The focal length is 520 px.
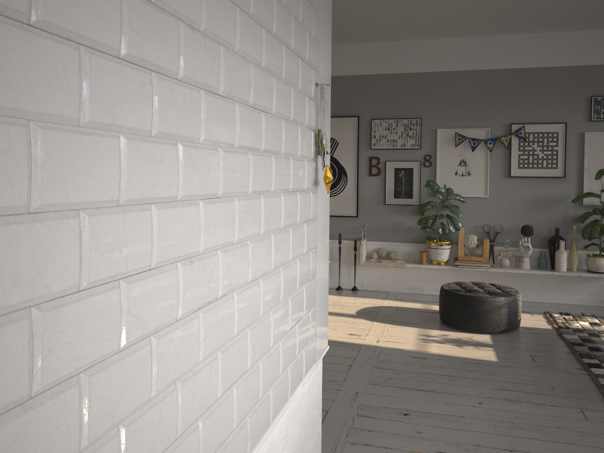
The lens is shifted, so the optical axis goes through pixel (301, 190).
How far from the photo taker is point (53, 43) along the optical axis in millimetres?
696

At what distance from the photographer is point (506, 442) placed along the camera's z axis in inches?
107

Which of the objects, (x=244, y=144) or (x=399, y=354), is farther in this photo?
(x=399, y=354)

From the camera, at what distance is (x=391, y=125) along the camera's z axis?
625 centimetres

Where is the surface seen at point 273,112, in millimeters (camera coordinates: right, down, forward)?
(-86, -238, 1595)

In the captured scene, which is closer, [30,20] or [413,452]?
[30,20]

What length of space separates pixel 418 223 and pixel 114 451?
17.5 feet

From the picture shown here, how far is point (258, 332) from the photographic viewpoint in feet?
4.85

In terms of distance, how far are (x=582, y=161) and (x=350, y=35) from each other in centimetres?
292

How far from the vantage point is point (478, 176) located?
5996 mm

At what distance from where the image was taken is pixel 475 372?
3.69 metres

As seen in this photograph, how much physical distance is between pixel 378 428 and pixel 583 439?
107 centimetres

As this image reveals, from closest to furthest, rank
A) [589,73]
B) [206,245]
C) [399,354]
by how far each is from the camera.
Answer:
[206,245] → [399,354] → [589,73]

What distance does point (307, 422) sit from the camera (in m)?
2.13

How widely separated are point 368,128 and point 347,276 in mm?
1838

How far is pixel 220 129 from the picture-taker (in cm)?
121

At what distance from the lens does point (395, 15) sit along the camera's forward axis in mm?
5215

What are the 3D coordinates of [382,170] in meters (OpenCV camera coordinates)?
(0.97, -0.24, 6.31)

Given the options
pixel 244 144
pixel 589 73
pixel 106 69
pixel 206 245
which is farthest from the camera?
pixel 589 73

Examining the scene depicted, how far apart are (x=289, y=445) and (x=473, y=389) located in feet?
6.33

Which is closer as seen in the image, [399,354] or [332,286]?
[399,354]

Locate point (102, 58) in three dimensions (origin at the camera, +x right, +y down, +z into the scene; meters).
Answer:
(-0.30, -0.20, 0.80)

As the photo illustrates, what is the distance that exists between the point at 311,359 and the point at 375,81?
4758mm
